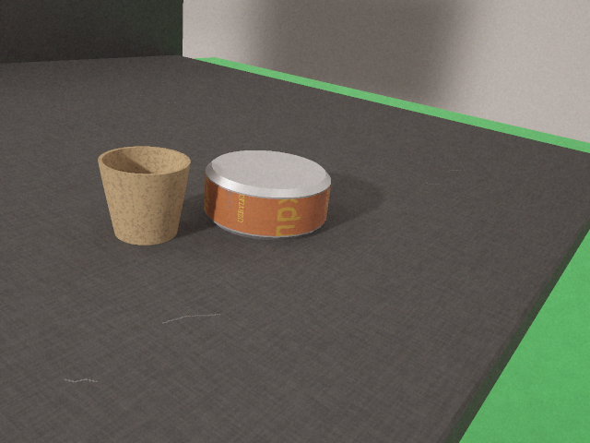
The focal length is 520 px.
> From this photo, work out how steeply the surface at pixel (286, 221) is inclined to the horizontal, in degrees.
90 degrees
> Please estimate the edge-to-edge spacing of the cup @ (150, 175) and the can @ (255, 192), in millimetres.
17 millimetres
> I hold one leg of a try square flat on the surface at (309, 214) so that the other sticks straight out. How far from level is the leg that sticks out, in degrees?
0 degrees
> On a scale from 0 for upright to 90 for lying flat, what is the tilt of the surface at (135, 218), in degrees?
9 degrees
